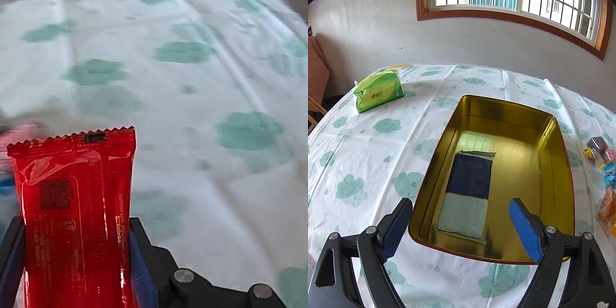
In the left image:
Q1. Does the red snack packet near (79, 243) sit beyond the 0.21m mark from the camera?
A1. no

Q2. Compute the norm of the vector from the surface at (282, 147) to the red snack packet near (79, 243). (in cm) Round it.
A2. ~21cm

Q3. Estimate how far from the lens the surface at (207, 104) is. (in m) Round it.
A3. About 0.26m.

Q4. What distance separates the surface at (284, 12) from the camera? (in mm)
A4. It's roughly 381mm from the lens.

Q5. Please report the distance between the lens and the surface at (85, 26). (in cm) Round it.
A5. Its depth is about 33cm.

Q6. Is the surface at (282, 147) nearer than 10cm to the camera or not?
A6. no

